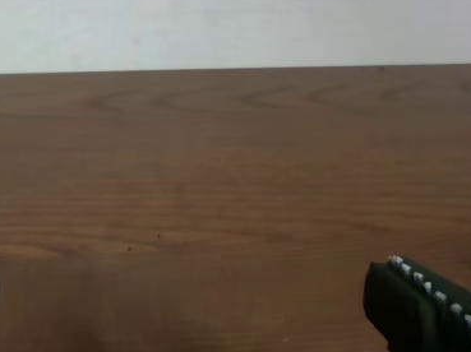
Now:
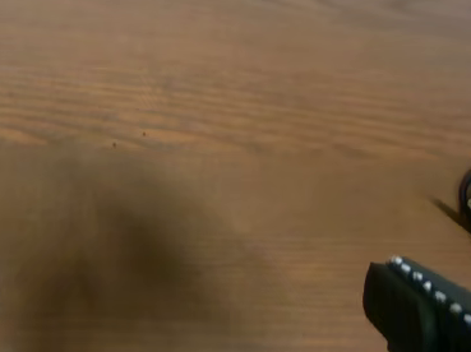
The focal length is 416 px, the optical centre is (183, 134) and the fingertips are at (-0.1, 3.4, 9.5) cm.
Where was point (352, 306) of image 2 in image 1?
out of view
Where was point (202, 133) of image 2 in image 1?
[217, 228]
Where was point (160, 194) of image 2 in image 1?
[180, 293]
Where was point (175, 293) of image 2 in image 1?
out of view
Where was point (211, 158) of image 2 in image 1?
[230, 251]
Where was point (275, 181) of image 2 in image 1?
[300, 267]
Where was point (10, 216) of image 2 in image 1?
[23, 333]
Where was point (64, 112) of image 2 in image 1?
[77, 224]
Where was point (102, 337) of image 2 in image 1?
out of view
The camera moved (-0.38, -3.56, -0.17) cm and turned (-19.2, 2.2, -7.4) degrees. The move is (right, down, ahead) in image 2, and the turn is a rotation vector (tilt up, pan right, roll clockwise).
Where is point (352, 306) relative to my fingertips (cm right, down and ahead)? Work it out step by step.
In image 1: out of view, so can't triangulate
Estimated depth ~ 27.6 cm
Right of the camera = (x - centre x) * depth / focal length = (352 - 183) * 27.6 / 416 = 11.2 cm
Down from the camera = (y - centre y) * depth / focal length = (306 - 134) * 27.6 / 416 = 11.4 cm
From the fingertips = (right, down, depth) - fingertips = (11.2, 11.4, 27.6) - (-0.1, 3.4, 9.5) = (11.3, 8.0, 18.1) cm
If I closed now, would that point be between the fingertips? no
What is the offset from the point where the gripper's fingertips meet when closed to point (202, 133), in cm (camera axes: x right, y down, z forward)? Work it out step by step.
In image 1: (217, 228)
Lens distortion: small
Corrected for the turn = (217, 228) rotated by (19.2, -2.2, 7.4) degrees = (197, 90)
Shift in y = 90 - 133 = -43 px
Pixels from centre = 90 - 134 = -44 px
Depth = (focal length * move down - pixels from centre * move ahead) / shift = (416 * (-3.56) - (-44) * (-0.17)) / (-43) = (-1480.96 - 7.48) / (-43) = -1488.44 / (-43) = 34.6 cm
Right of the camera = (x - centre x) * depth / focal length = (202 - 183) * 34.6 / 416 = 1.6 cm
Down from the camera = (y - centre y) * depth / focal length = (133 - 134) * 34.6 / 416 = -0.1 cm
From the fingertips = (right, down, depth) - fingertips = (1.6, -0.1, 34.6) - (-0.1, 3.4, 9.5) = (1.7, -3.5, 25.1) cm
If I closed now, would that point be between the fingertips? no
